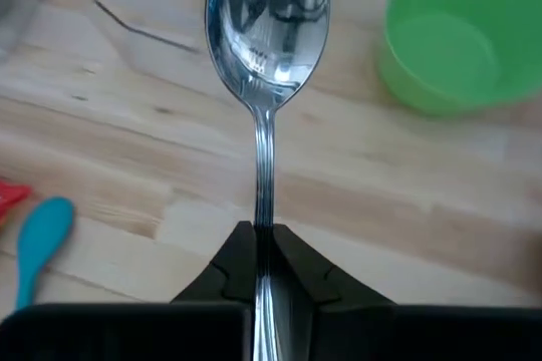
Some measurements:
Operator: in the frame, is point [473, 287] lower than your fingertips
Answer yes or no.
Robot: Yes.
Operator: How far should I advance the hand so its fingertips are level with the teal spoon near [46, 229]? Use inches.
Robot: ~4.8 in.
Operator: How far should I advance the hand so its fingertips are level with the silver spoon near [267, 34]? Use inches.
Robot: ~0.8 in.
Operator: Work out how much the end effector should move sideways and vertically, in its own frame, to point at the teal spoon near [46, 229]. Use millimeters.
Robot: Left: 152 mm; down: 64 mm.
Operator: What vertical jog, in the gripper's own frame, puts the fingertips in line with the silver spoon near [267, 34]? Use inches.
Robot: Up: 2.5 in.
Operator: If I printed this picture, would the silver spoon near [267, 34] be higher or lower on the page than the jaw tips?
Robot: Higher.
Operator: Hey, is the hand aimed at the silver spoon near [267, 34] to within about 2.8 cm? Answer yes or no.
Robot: No.
